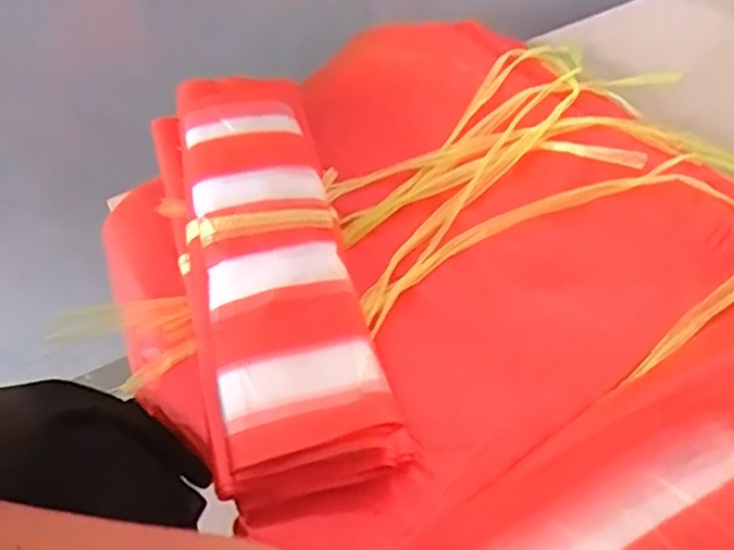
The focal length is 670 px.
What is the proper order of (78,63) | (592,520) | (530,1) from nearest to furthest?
(592,520)
(78,63)
(530,1)

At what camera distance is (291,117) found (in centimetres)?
53.1

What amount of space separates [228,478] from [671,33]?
62.0 cm

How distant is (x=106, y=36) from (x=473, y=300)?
0.442 metres

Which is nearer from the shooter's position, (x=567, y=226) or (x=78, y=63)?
(x=567, y=226)

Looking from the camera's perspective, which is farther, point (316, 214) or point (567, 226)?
point (567, 226)

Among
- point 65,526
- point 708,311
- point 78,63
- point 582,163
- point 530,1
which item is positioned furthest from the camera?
point 530,1

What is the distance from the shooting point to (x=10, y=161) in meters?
0.860

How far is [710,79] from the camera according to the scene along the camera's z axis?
0.668 metres

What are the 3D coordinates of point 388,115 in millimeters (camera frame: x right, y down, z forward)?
(20, -149, 628)

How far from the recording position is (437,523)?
39.7 centimetres

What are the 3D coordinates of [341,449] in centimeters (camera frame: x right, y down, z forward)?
(-1.5, 10.1, 38.4)

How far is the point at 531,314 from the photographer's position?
19.57 inches

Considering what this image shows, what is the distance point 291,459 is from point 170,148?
1.025 feet

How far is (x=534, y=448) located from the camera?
419 millimetres

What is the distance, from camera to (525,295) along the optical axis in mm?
499

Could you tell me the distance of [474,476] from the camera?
417 millimetres

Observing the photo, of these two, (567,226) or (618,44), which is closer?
(567,226)

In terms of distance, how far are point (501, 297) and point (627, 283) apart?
3.67 inches

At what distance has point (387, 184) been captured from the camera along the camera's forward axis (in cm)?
56.4

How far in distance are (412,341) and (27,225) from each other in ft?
2.747

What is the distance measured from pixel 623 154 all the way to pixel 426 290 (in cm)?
20.1

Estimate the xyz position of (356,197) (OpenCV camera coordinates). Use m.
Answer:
(-0.009, -0.065, 0.554)
